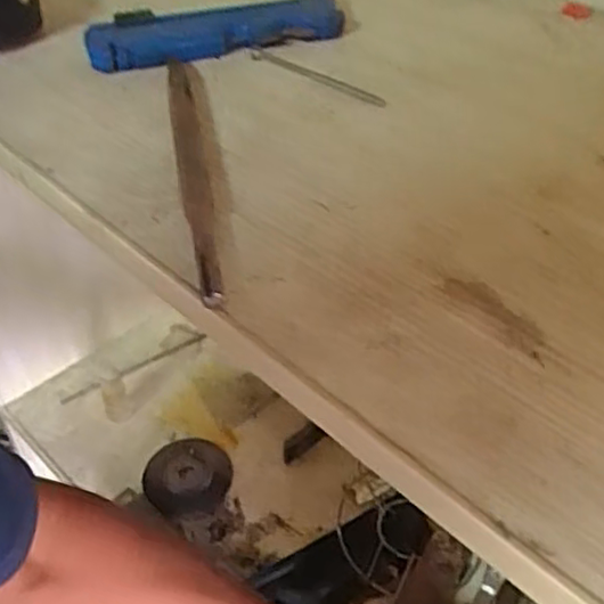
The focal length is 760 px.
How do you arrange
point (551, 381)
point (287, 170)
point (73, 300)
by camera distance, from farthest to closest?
1. point (73, 300)
2. point (287, 170)
3. point (551, 381)

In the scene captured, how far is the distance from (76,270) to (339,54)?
1.623ft

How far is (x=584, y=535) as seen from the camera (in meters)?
0.244

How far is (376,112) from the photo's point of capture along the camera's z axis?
0.448 meters

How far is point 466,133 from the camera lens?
1.425 ft

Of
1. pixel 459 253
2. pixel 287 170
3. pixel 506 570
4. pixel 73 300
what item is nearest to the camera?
pixel 506 570

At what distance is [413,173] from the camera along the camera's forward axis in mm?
398

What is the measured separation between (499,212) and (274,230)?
4.38 inches

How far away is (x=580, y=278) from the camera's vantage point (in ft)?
1.104

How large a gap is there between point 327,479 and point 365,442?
0.531m

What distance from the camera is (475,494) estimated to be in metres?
0.254

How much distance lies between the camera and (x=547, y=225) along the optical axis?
36.6 centimetres

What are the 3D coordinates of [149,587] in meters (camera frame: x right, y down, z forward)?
(-0.089, 0.168, 0.451)

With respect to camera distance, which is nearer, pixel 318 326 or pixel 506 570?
pixel 506 570

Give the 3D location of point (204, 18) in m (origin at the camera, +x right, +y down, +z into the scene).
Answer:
(-0.066, -0.190, 0.509)

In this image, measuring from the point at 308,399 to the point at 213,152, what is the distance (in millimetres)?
176

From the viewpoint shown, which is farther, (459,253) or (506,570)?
(459,253)

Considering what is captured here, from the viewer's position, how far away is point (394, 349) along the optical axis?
1.003 ft

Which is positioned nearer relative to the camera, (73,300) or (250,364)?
(250,364)

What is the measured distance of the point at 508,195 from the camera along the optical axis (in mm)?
382

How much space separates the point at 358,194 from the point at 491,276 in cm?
8.5

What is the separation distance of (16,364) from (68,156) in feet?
1.767

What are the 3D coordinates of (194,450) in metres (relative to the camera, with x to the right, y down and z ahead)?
(-0.114, 0.158, 0.811)
